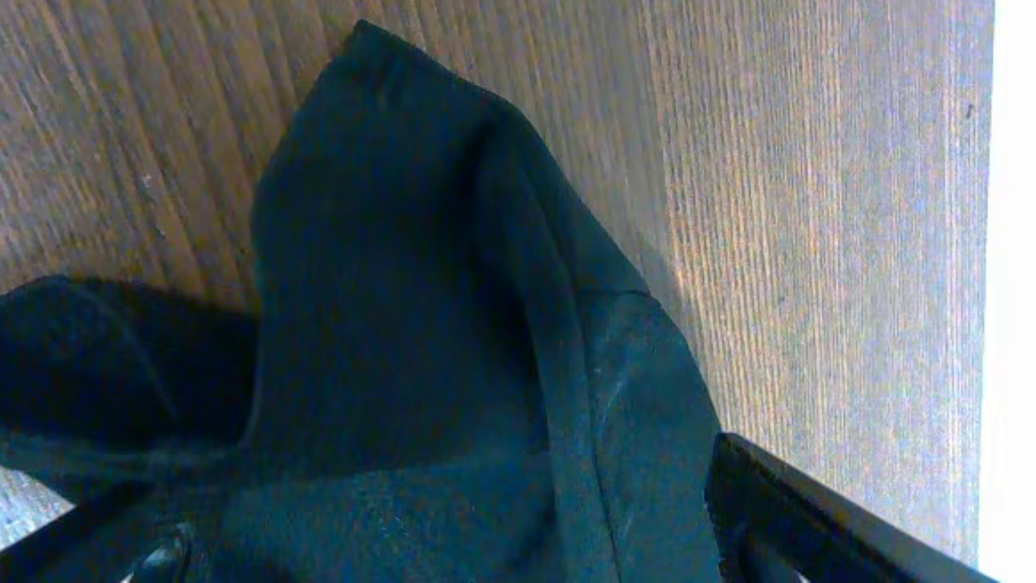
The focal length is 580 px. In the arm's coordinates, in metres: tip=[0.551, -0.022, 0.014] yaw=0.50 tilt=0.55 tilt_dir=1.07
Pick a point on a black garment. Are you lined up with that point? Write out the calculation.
Black garment: at (452, 428)
Spot straight below the gripper: (419, 424)
Offset right in the picture ≈ 0.006 m
Offset up in the picture ≈ -0.002 m
Picture right, in the arm's axes = (cos(yaw), sin(yaw)) = (cos(0.50), sin(0.50)) = (0.878, 0.479)
Picture up, in the arm's axes = (-sin(yaw), cos(yaw)) = (-0.479, 0.878)
Move = offset right × picture right + offset up × picture up = 0.006 × (0.878, 0.479) + (-0.002) × (-0.479, 0.878) = (0.006, 0.001) m
Goal = tip + move = (0.551, -0.022) + (0.006, 0.001) = (0.557, -0.021) m
Distance to move = √(0.006² + 0.001²) = 0.006 m
Lined up (within 0.02 m)? 0.006 < 0.02, so yes
